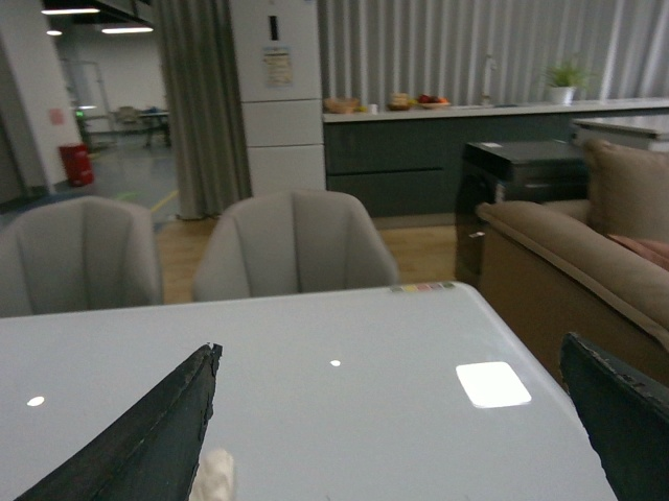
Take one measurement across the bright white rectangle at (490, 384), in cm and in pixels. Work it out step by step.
Actual size ≈ 8.3 cm
Opposite edges: (464, 388), (519, 381)
Apparent size = √((519 - 464)² + (388 - 381)²) = 55 px
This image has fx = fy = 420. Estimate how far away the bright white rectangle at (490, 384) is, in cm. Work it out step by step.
Distance from the camera = focal length · actual size / apparent size = 420 · 8.3 / 55 = 63.4 cm
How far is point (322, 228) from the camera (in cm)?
94.3
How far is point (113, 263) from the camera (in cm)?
94.2
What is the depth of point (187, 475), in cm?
8.6
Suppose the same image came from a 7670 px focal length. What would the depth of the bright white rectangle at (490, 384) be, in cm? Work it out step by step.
Distance from the camera = focal length · actual size / apparent size = 7670 · 8.3 / 55 = 1157.5 cm
